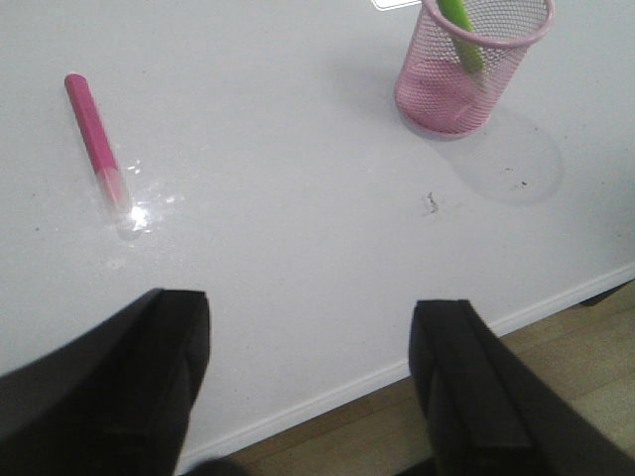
depth reading for the spot at [578, 37] ... 46 cm
dist the spot at [463, 244] to the spot at [142, 389] ... 29 cm
the spot at [142, 389] camera range ... 8 cm
closest to lens, the spot at [2, 365] or the spot at [9, 66] ... the spot at [2, 365]
distance from camera to the spot at [447, 441] ... 8 cm
distance camera to the spot at [326, 246] ... 33 cm
the spot at [463, 244] camera range ... 34 cm
